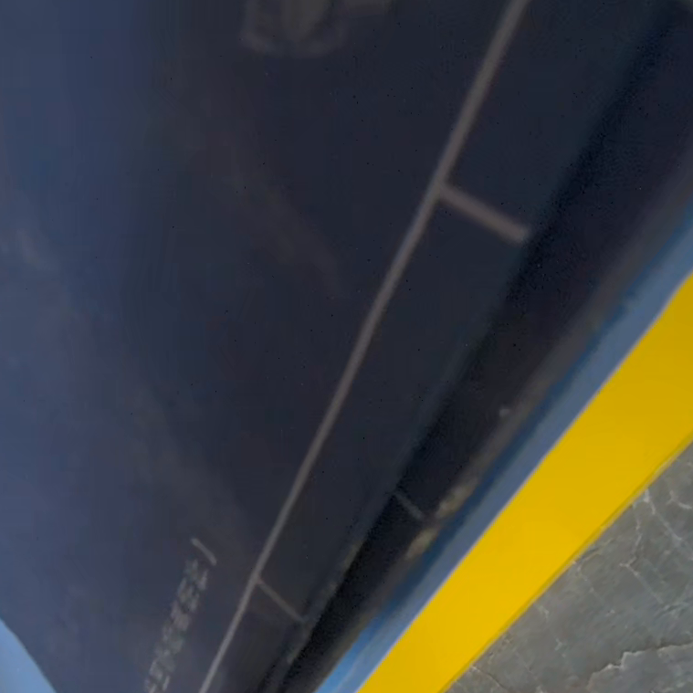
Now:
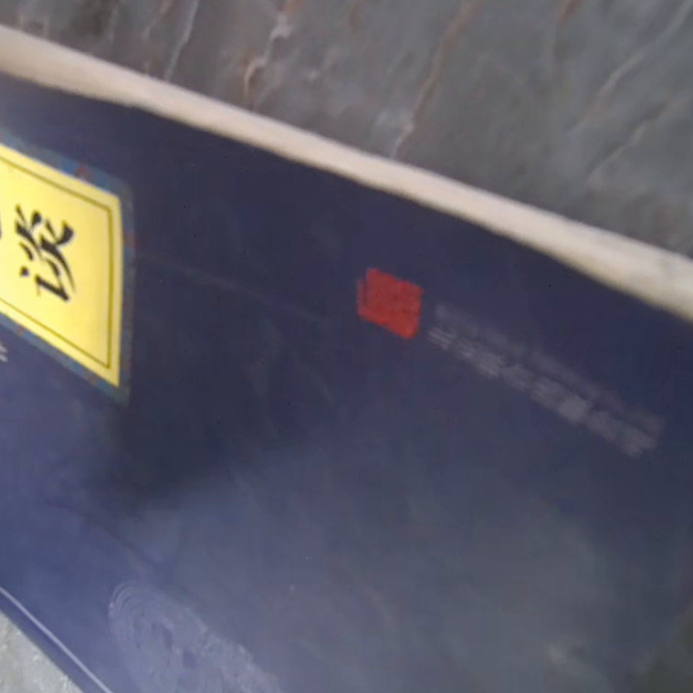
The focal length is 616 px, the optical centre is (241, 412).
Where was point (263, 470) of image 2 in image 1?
moved
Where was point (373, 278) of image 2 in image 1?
moved
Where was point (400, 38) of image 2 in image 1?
out of view
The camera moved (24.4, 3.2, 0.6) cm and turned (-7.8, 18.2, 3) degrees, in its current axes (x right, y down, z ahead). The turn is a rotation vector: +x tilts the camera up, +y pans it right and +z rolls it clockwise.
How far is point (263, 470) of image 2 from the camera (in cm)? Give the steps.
Match in image 1: it moved, so can't triangulate
Depth by eye ≈ 9.1 cm
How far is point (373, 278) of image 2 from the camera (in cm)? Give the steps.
Match in image 1: it moved, so can't triangulate
Depth by eye ≈ 7.2 cm
